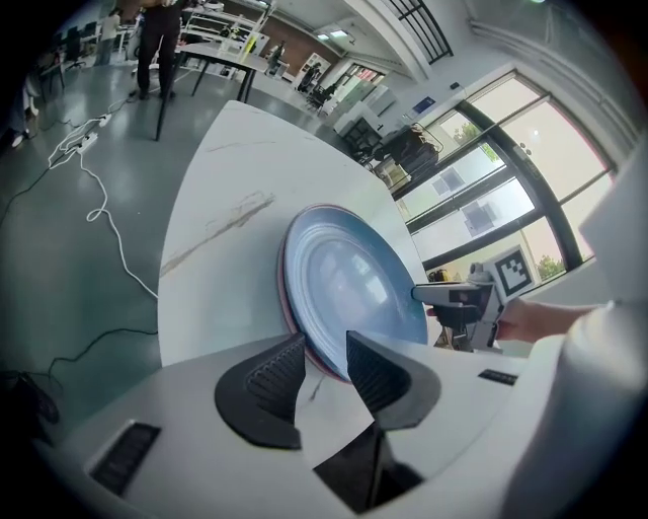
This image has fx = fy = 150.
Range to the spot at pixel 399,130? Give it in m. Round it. approximately 2.30 meters
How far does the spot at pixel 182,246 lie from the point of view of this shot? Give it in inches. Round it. approximately 5 inches
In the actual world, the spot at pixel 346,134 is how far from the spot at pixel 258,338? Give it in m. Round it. approximately 4.41 meters
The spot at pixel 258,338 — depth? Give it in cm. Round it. approximately 14 centimeters
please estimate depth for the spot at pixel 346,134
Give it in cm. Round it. approximately 317 centimeters
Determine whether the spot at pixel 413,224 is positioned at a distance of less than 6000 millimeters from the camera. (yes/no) yes
